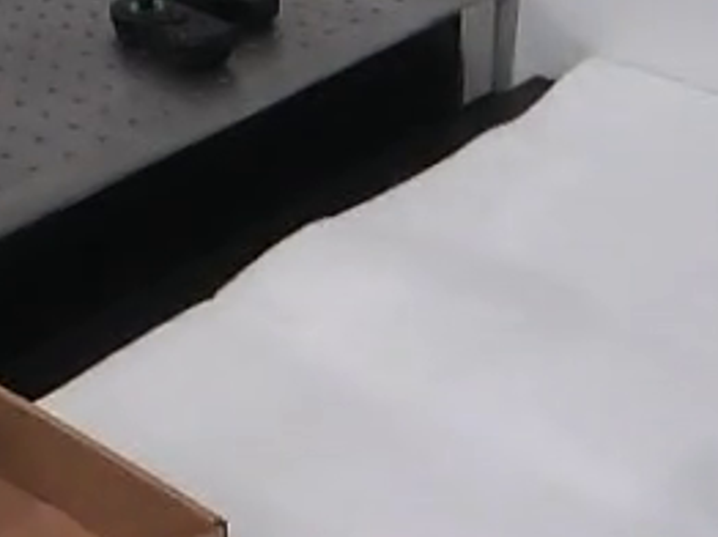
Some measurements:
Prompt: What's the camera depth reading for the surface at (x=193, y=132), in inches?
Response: 29.9 inches.

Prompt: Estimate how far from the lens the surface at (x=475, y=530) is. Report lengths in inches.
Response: 22.2 inches.

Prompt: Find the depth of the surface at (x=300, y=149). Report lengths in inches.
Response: 32.7 inches.

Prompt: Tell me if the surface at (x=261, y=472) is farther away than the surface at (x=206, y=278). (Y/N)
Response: N.

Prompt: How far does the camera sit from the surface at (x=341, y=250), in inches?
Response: 29.5 inches.

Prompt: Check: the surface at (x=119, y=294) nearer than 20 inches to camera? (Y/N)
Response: N.

